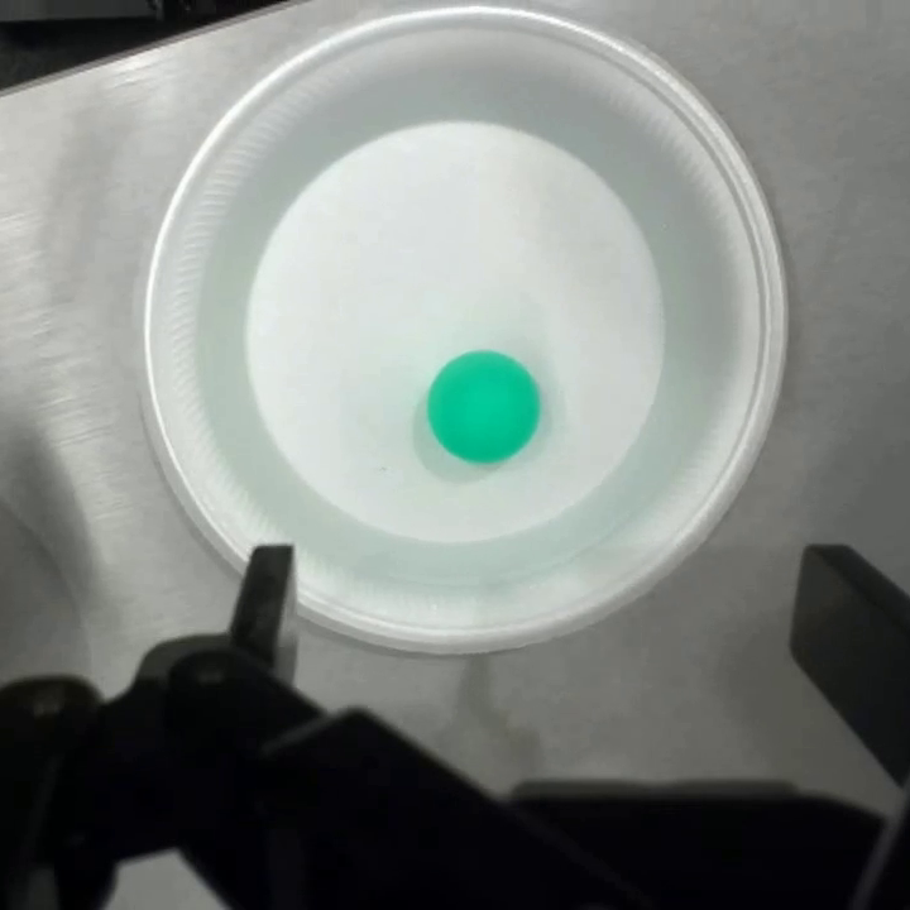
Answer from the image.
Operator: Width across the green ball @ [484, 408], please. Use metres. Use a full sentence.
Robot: Measured across, the green ball @ [484, 408] comes to 0.038 m.
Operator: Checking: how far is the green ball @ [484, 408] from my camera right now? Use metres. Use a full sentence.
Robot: From the viewpoint of this photo, the green ball @ [484, 408] is 0.313 m away.
